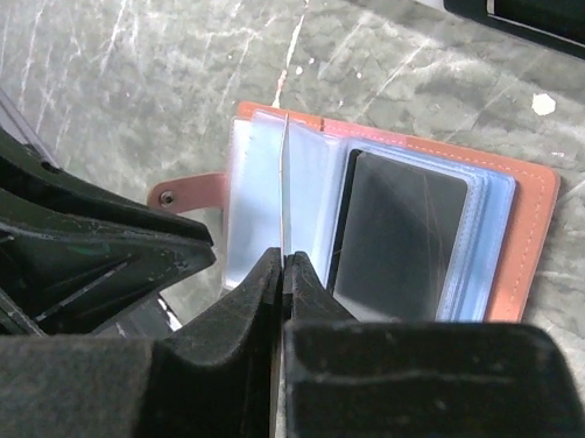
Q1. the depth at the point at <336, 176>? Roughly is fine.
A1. Its depth is about 0.19 m.

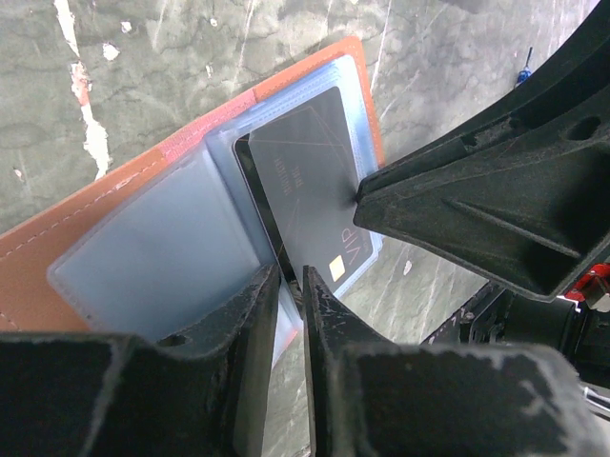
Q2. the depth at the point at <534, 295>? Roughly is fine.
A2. Its depth is about 0.14 m.

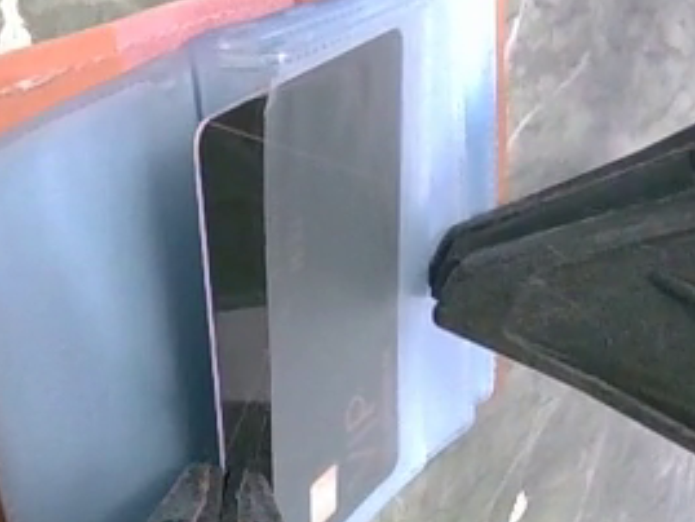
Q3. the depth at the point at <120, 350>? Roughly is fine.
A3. Its depth is about 0.13 m.

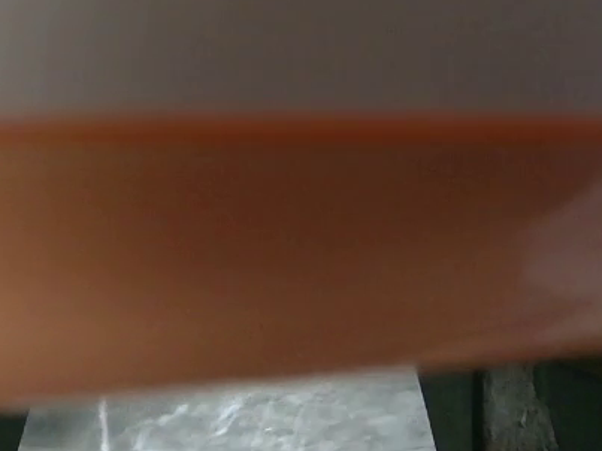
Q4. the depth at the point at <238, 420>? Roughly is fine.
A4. Its depth is about 0.27 m.

